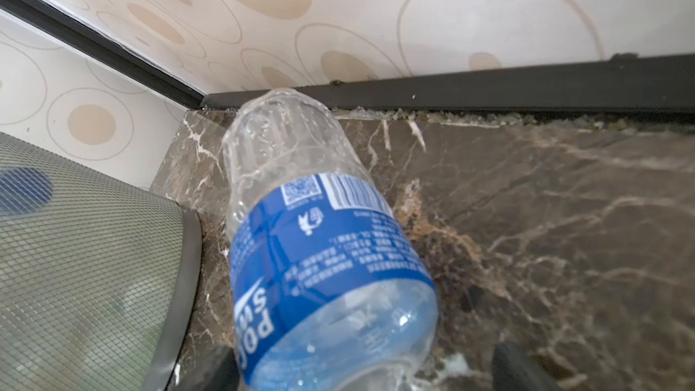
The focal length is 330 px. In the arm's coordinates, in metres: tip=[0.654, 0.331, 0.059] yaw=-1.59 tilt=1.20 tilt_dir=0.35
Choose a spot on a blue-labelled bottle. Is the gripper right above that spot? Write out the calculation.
Blue-labelled bottle: pixel (328, 250)
Going straight down, the gripper lands at: (361, 361)
Error right in the image ≈ 0.012 m (as if seen from straight overhead; perspective puts the point's pixel left of the landing spot)
Error up in the image ≈ 0.021 m
Image right, in the arm's axes = (cos(yaw), sin(yaw)) = (cos(-1.59), sin(-1.59)) = (-0.019, -1.000)
Image up, in the arm's axes = (-sin(yaw), cos(yaw)) = (1.000, -0.019)
Move = error right × image right + error up × image up = 0.012 × (-0.019, -1.000) + 0.021 × (1.000, -0.019) = (0.021, -0.012) m
Goal = tip + move = (0.654, 0.331) + (0.021, -0.012) = (0.675, 0.319) m
Distance to move = √(0.021² + (-0.012)²) = 0.024 m
Lined up (within 0.02 m)? 0.024 ≥ 0.02, so no
